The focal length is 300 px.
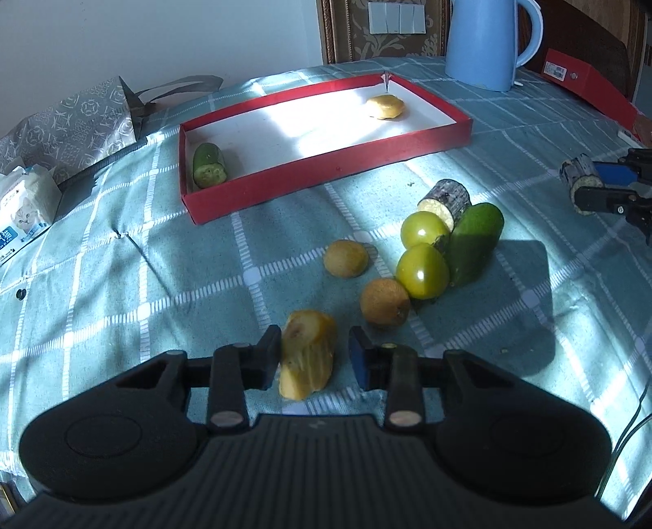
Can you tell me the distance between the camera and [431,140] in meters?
0.280

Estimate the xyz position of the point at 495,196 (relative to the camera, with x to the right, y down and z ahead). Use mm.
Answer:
(173, -59, 252)

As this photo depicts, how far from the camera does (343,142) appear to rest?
0.321 metres

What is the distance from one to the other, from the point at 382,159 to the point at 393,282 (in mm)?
150

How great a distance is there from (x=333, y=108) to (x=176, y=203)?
23.9 cm

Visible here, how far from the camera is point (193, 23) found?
49.9 cm

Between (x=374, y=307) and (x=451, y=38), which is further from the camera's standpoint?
(x=451, y=38)

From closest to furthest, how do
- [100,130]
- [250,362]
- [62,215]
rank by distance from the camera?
[250,362], [62,215], [100,130]

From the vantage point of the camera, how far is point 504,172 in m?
0.277

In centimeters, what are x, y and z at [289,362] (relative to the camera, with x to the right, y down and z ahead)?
(-1.2, 4.7, 13.2)

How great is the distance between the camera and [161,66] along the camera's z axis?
0.544 meters

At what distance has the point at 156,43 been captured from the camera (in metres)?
0.497

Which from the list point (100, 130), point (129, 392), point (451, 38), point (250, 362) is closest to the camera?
point (129, 392)

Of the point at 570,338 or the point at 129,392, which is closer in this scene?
the point at 129,392

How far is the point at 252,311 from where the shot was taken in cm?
19.7

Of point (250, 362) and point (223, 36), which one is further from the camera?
point (223, 36)

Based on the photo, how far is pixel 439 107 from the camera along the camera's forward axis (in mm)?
326

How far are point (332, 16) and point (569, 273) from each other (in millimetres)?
679

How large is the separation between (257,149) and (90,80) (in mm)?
582

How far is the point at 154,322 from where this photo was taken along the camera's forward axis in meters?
0.196

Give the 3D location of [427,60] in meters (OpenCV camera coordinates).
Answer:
(0.263, -0.467, 0.570)

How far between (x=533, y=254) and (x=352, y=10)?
0.676 m

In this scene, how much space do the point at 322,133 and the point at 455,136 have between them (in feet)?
0.503
